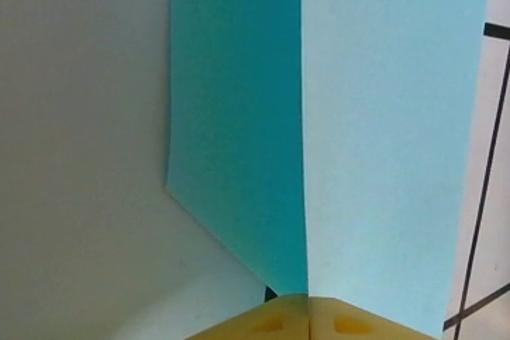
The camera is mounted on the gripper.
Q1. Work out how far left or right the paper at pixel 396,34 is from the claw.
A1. right by 0.9 in

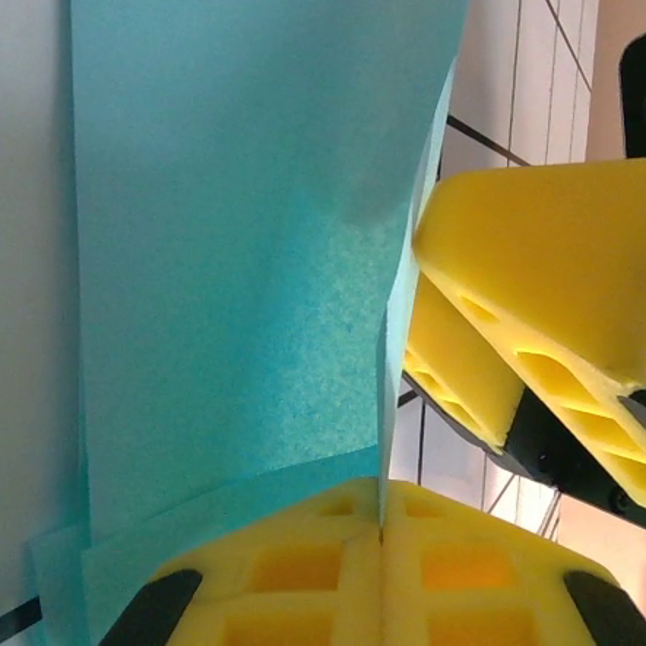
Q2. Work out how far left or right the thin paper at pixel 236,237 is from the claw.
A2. left by 1.1 in

